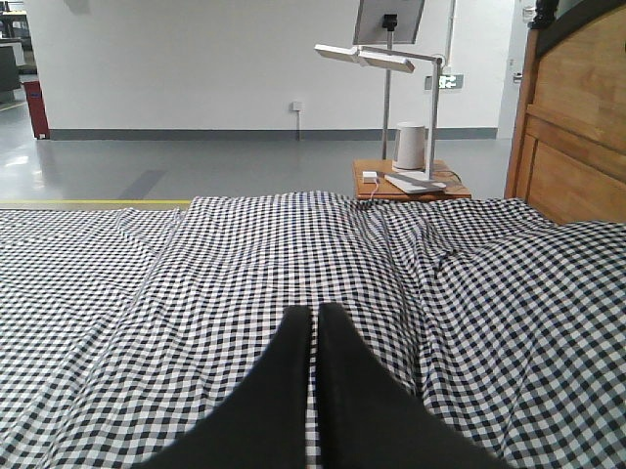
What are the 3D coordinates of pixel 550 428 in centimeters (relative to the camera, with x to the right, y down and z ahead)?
(30.4, 27.3, 63.8)

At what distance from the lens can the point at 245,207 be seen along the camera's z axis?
53.57 inches

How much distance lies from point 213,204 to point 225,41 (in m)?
3.533

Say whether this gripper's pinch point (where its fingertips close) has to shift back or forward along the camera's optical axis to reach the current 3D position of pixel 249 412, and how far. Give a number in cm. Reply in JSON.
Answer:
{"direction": "back", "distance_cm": 4.9}

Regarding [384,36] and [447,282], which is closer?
[447,282]

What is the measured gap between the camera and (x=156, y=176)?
3.702 metres

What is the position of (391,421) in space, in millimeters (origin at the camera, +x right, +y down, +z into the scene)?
(11, 29, 70)

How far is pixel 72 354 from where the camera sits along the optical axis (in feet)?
2.817

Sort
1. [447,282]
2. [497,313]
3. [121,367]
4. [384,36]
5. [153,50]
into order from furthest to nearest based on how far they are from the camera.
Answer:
[153,50], [384,36], [447,282], [497,313], [121,367]

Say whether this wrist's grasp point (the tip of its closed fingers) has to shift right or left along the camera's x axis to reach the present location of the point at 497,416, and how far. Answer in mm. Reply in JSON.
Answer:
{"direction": "right", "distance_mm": 256}

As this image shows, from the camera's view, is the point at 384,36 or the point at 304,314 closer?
the point at 304,314

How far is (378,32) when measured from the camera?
86.24 inches

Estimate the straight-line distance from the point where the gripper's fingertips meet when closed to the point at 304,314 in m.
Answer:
0.008

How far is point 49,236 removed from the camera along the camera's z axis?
54.06 inches

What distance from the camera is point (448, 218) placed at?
138.1cm

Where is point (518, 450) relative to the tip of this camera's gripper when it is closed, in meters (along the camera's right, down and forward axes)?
(0.256, 0.264, 0.500)

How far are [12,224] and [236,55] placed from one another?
347.8cm

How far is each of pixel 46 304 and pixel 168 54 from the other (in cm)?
399.8

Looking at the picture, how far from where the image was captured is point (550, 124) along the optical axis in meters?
1.317

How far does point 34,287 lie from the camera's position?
110.0 cm

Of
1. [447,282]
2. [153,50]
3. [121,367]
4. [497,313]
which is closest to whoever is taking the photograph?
[121,367]

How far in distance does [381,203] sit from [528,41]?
24.21 inches

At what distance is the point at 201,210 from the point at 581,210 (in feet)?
3.207

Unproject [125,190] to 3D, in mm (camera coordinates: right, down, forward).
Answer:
(-1336, -205, 3414)

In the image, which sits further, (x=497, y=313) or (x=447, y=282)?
(x=447, y=282)

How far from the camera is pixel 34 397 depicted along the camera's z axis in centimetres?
77.1

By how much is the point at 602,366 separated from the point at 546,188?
0.826 m
